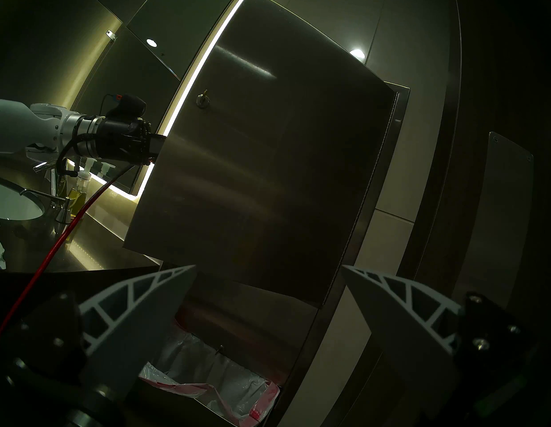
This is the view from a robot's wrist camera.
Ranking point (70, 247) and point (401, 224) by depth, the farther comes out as point (70, 247).
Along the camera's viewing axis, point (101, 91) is 73 cm out.
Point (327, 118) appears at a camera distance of 41 cm.
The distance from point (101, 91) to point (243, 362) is 111 cm.
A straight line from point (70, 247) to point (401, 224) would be 84 cm long.
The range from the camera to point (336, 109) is 41 cm.
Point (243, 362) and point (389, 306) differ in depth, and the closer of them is point (389, 306).
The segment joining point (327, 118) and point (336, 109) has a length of 3 cm.
